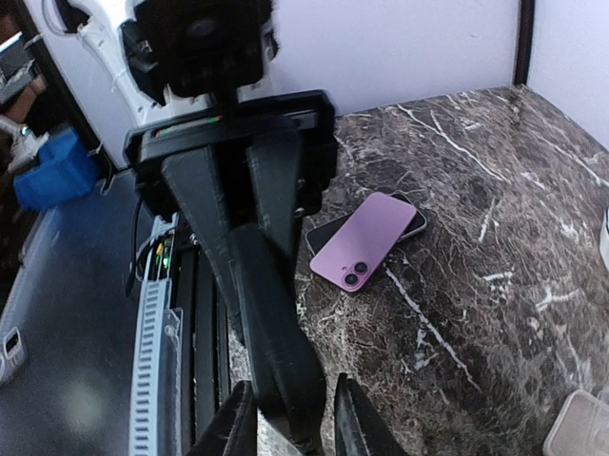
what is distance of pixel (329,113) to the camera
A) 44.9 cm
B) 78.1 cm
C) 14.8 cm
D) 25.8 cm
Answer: C
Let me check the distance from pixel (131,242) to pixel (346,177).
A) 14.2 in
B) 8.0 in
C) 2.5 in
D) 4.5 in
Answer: A
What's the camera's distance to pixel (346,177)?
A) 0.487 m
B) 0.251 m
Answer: A
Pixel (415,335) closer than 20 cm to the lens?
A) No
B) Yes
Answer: A
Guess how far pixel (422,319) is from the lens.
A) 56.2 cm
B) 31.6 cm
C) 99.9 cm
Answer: B
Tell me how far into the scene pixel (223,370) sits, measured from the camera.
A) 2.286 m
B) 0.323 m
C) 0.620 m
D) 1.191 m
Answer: B
